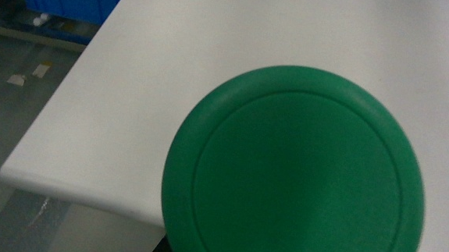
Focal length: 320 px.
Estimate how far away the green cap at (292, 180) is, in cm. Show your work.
Actual span ≈ 5.9 cm
Opposite edges: (162, 180), (422, 180)
Span in pixels = 422 − 162 = 260 px
Distance from the camera = focal length × actual span / span in pixels = 320 × 5.9 / 260 = 7.3 cm
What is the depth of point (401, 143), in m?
0.073
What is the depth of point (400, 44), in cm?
39.8
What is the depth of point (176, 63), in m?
0.339
